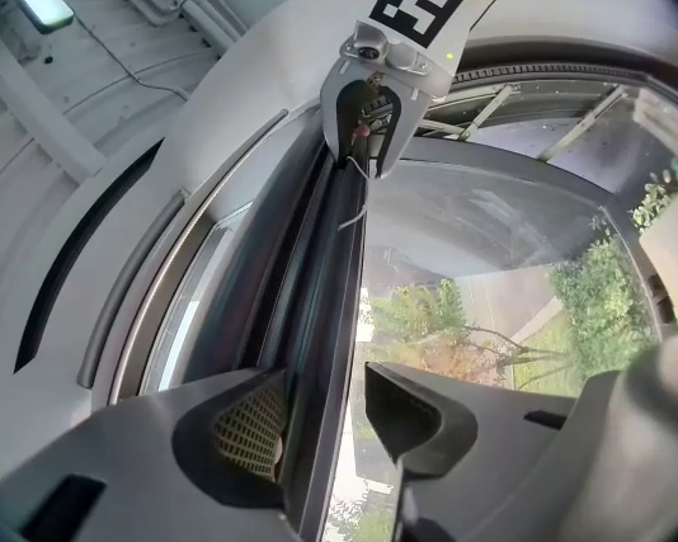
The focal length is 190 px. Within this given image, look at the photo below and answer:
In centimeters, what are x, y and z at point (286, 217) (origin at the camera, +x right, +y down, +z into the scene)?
(-3.8, -3.9, 13.3)

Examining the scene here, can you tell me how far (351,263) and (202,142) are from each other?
0.634 m

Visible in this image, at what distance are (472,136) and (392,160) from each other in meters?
0.315

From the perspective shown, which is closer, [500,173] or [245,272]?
[245,272]

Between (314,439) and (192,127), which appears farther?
(192,127)

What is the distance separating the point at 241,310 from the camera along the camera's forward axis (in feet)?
0.338

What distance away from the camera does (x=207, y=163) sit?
492 mm

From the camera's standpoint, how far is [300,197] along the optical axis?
144 millimetres

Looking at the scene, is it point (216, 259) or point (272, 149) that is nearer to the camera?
point (272, 149)

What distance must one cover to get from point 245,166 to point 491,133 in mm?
625

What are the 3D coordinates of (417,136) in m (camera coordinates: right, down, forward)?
(0.156, -0.267, 0.322)

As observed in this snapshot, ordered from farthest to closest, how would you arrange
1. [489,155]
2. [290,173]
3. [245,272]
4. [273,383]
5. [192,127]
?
1. [192,127]
2. [489,155]
3. [290,173]
4. [245,272]
5. [273,383]

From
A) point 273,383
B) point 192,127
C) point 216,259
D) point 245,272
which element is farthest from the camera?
point 216,259

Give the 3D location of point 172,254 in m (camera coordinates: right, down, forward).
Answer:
(-0.156, -0.016, 0.145)

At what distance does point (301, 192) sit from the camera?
0.146 metres

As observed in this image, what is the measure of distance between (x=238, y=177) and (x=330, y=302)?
587 mm

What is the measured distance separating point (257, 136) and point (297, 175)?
214mm

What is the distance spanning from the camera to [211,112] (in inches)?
13.98

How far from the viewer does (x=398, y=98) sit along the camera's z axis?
13.6 cm

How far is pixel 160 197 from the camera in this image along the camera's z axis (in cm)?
53.0

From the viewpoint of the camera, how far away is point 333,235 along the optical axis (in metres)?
0.132

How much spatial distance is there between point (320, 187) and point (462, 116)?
380 mm

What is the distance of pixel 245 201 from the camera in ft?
1.932
